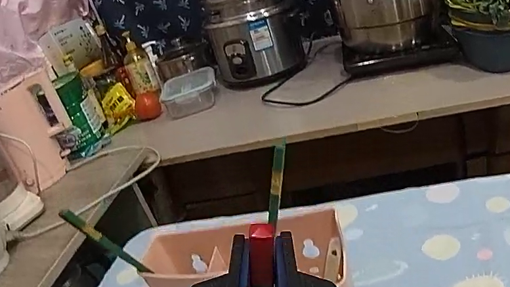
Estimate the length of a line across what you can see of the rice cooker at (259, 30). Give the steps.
Actual span ≈ 24.2 cm
Edge pixels: (208, 40), (298, 23)
Apparent span = sqrt((298 - 208)^2 + (40 - 23)^2) = 92 px
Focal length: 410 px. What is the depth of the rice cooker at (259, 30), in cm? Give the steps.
Depth = focal length * actual span / apparent span = 410 * 24.2 / 92 = 107.8 cm
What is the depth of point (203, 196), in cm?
103.9
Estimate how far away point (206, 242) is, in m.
0.394
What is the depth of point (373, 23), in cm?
86.3
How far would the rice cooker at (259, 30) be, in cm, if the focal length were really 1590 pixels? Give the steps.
Depth = focal length * actual span / apparent span = 1590 * 24.2 / 92 = 418.2 cm
